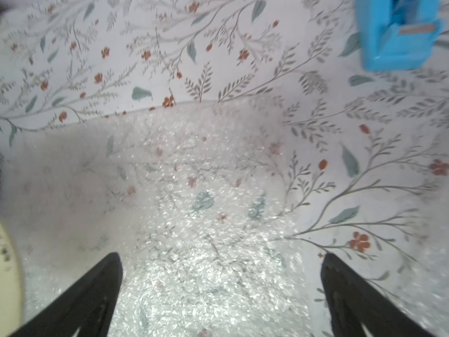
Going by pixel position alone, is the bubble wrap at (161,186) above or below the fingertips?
Above

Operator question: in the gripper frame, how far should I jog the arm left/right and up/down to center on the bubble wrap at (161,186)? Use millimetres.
Left: 72 mm, then down: 56 mm

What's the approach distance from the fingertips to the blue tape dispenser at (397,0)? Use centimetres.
15.7 cm

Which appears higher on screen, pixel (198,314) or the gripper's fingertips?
The gripper's fingertips

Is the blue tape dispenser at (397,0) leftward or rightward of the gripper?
Right

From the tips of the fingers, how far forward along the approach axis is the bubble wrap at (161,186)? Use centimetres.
13.5 cm

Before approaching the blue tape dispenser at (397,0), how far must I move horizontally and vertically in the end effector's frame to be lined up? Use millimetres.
Right: 154 mm, then up: 117 mm

